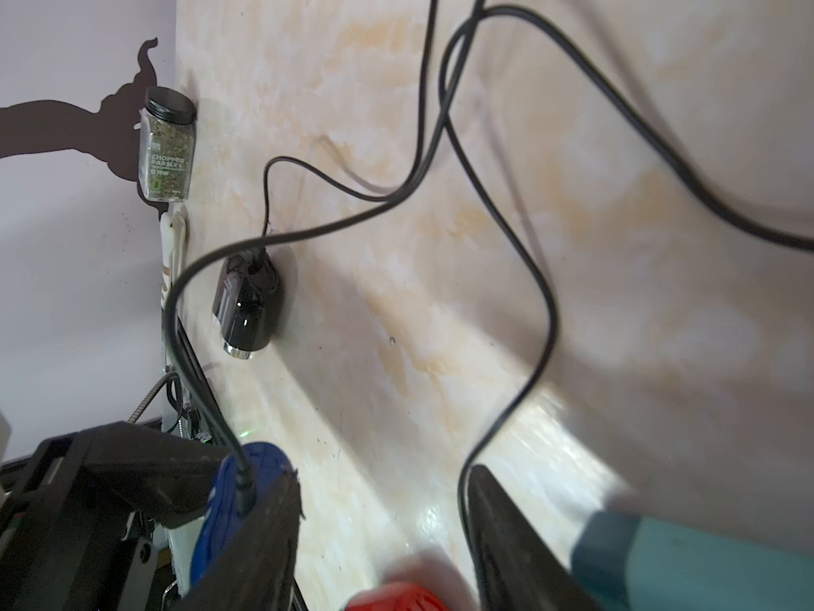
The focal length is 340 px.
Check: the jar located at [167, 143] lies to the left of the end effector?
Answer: Yes
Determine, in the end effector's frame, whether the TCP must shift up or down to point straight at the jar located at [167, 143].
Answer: Up
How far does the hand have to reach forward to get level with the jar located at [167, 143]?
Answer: About 31.6 centimetres
